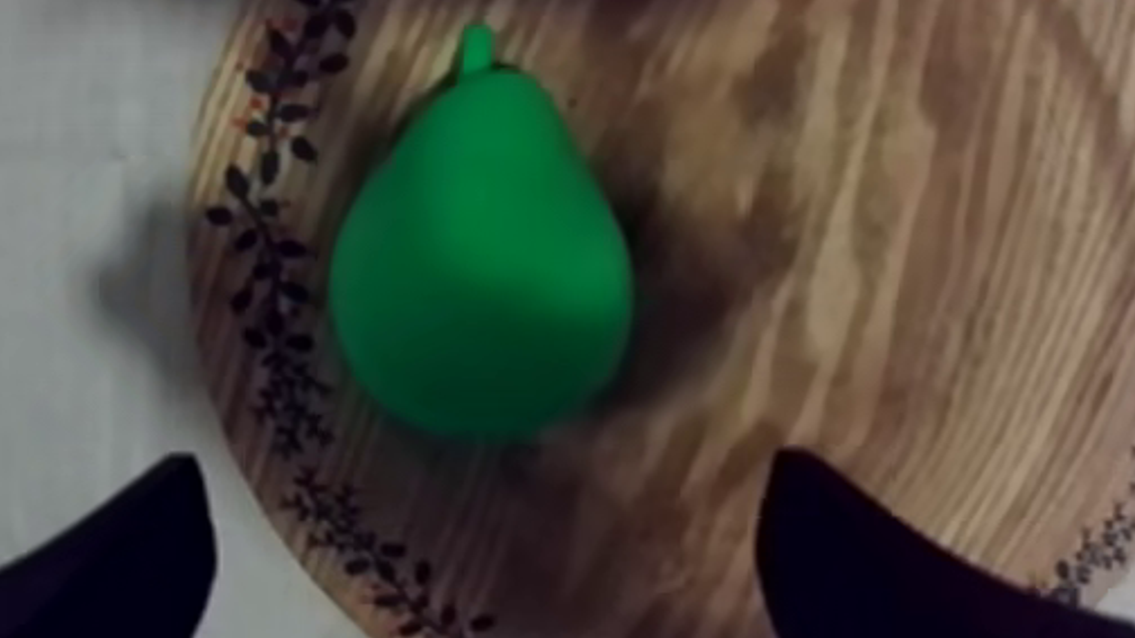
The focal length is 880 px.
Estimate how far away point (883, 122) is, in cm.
20.8
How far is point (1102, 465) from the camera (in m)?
0.218
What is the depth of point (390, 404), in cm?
18.2
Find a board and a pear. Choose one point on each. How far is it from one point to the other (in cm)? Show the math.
Board: at (910, 228), depth ≈ 21.4 cm
Pear: at (480, 260), depth ≈ 16.7 cm
Offset across the image ≈ 11.0 cm
Depth offset = 21.4 - 16.7 = 4.7 cm
Distance = sqrt(offset across the image^2 + depth offset^2) = sqrt(11.0^2 + 4.7^2) = 12.0 cm
